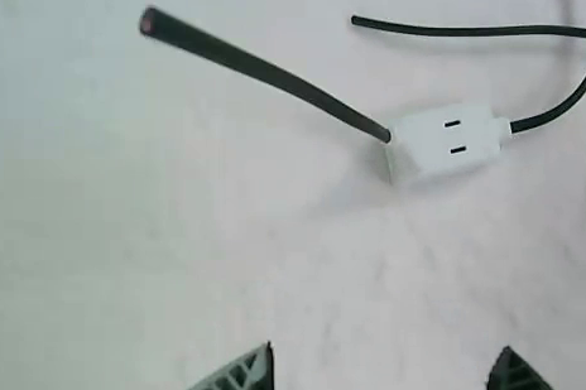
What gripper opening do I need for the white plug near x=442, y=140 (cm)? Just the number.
3.1
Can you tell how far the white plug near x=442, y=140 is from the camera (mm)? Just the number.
267
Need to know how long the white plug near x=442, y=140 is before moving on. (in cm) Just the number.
5.7
